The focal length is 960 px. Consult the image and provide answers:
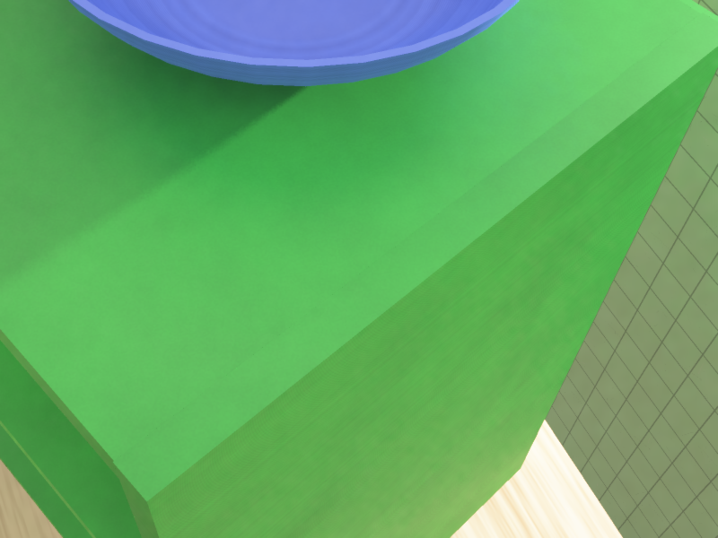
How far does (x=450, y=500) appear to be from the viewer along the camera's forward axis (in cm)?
59.0

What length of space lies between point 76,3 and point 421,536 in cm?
41.2

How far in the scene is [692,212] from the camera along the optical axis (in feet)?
3.305

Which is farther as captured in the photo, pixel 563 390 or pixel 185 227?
pixel 563 390

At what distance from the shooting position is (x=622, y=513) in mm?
1390

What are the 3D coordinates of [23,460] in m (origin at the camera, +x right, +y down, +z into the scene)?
(-0.242, 0.138, 0.690)

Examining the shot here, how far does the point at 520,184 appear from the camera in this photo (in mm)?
322

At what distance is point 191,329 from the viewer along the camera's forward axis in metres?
0.284

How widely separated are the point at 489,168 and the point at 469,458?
0.263 meters

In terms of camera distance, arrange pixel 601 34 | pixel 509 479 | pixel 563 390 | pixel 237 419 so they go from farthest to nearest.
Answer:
1. pixel 563 390
2. pixel 509 479
3. pixel 601 34
4. pixel 237 419

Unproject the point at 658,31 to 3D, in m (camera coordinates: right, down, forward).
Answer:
(0.116, -0.092, 0.371)

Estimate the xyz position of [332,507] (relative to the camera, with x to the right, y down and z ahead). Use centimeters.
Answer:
(-1.1, 9.8, 39.4)

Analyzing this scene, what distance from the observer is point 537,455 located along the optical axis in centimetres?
73.1

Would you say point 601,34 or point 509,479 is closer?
point 601,34

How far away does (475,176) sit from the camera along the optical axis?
1.063 ft

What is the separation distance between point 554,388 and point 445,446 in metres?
0.147

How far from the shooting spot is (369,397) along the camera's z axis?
1.098 feet

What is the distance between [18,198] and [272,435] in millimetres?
112

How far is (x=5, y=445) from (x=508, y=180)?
0.508 m

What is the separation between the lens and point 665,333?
1130 mm

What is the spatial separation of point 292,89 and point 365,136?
34 mm

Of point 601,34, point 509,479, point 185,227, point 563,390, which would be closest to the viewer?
point 185,227

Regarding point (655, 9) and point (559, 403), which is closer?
point (655, 9)
